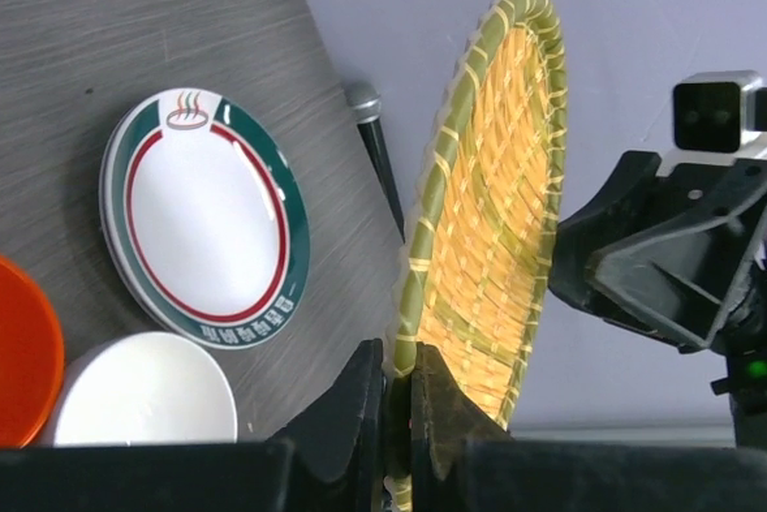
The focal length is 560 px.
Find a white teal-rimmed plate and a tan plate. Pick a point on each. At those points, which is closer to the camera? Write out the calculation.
White teal-rimmed plate: at (201, 199), depth ≈ 43.9 cm
Tan plate: at (481, 226), depth ≈ 20.5 cm
Depths: 20.5 < 43.9
Closer: tan plate
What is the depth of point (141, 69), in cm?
41.9
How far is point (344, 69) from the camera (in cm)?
68.9
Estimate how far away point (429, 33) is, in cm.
63.8
